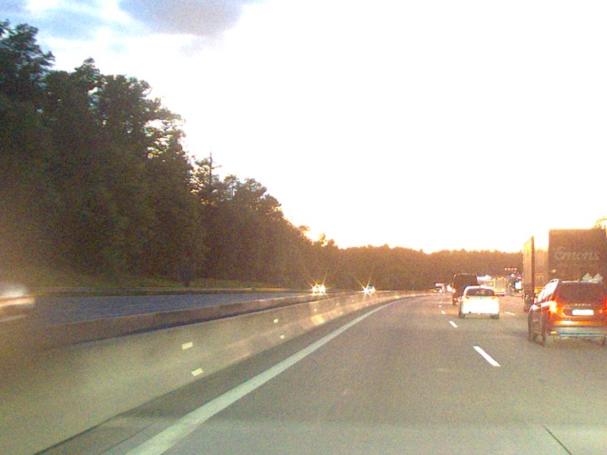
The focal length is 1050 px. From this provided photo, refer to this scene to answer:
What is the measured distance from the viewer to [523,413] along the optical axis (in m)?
12.5

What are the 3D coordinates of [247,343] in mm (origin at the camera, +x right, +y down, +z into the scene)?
(-1166, 2311, 22245)

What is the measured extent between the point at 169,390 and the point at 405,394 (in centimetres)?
327

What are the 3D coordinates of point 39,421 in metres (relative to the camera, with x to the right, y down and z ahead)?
(-2.40, 1.70, 9.91)

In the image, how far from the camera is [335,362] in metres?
21.3

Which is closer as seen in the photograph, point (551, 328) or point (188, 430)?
point (188, 430)

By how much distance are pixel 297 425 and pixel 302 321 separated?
2111 cm

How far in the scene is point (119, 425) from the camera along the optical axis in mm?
11558

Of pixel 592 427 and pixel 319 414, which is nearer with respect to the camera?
pixel 592 427

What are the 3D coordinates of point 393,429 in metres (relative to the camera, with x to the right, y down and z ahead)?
(0.96, 2.07, 11.23)

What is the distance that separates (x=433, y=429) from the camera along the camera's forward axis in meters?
11.3

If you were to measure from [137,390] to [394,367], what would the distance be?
7683mm

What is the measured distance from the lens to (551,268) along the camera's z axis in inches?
1777

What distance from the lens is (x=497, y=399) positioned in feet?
46.4

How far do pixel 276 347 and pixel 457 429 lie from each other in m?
14.5

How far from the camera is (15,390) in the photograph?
9549mm

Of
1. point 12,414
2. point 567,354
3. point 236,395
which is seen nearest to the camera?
point 12,414

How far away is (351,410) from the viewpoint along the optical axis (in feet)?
42.2

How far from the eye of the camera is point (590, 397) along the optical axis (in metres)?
14.5

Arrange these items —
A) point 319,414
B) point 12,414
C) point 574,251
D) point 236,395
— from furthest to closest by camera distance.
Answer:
point 574,251 > point 236,395 > point 319,414 > point 12,414

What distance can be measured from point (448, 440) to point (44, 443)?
380 cm

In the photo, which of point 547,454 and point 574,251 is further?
point 574,251

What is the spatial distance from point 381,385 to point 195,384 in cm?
284
